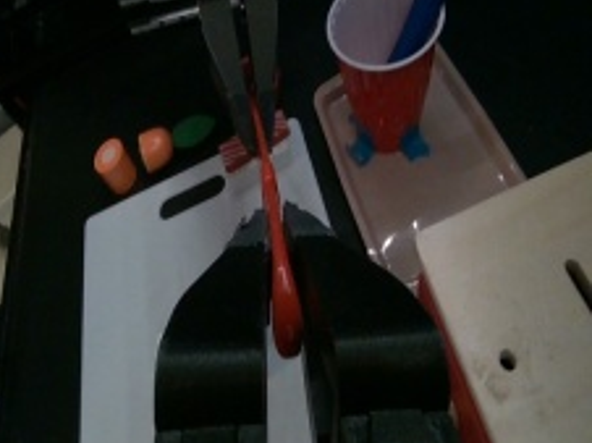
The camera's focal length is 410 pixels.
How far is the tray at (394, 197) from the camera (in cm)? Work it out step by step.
Physical size ≈ 15.4 cm
Edge pixels: (349, 199), (484, 113)
Size in the image = √((484 - 349)² + (199 - 113)²) = 160 px
Depth = focal length · physical size / size in the image = 410 · 15.4 / 160 = 39.5 cm
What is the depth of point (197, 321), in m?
0.079
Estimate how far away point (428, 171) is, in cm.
41.7
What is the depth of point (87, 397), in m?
0.405
